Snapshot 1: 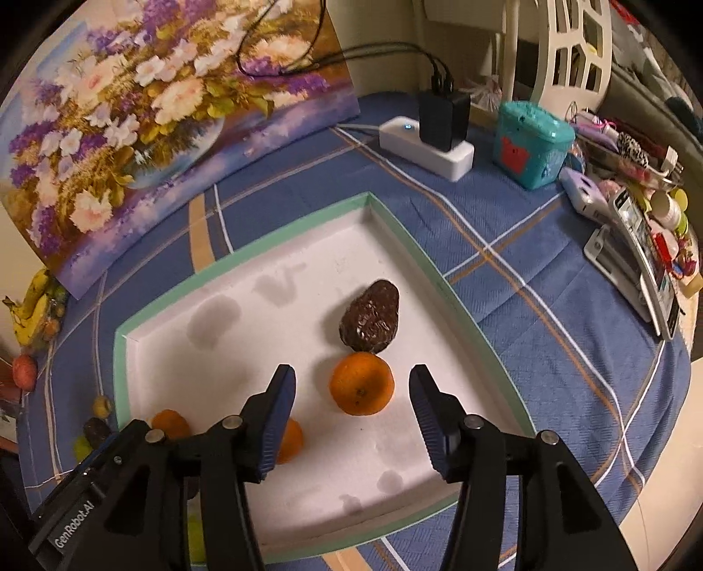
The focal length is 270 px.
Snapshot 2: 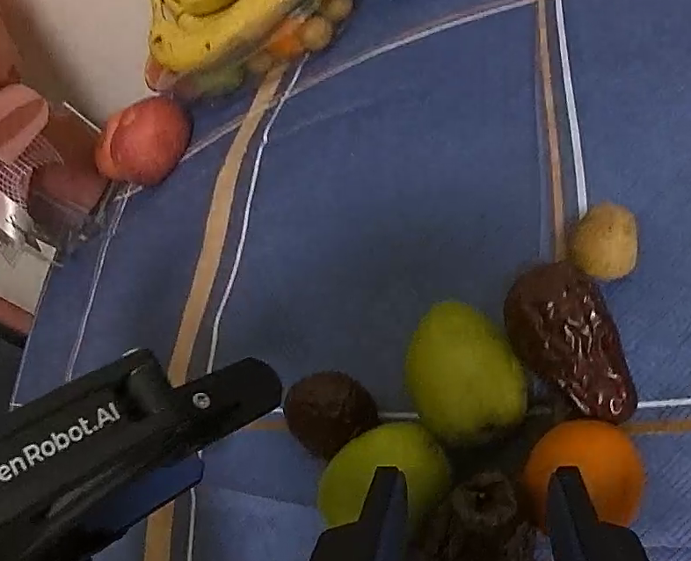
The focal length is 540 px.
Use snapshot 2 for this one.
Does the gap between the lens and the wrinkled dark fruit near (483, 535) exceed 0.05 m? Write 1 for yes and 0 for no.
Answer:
1
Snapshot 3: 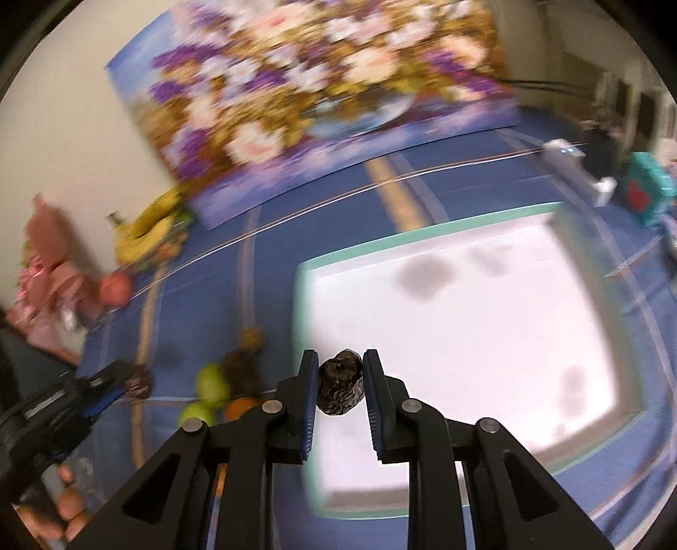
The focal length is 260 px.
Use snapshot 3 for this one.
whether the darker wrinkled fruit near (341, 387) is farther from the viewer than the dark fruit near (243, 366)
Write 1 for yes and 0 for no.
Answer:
0
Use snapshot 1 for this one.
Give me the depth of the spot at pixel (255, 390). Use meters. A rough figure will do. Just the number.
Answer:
0.18
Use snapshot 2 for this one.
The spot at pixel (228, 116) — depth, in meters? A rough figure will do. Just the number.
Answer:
0.43
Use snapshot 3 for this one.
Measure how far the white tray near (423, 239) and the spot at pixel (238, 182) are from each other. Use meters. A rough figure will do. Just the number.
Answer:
0.29
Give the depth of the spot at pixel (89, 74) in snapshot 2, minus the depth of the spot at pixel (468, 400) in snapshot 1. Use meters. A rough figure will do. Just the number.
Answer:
0.39
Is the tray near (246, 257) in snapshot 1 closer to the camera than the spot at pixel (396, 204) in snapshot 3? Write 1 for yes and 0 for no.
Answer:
1
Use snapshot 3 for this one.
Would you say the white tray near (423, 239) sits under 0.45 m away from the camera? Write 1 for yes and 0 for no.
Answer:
1
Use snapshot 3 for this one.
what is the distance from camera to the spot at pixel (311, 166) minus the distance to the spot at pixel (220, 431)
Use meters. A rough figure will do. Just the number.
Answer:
0.29
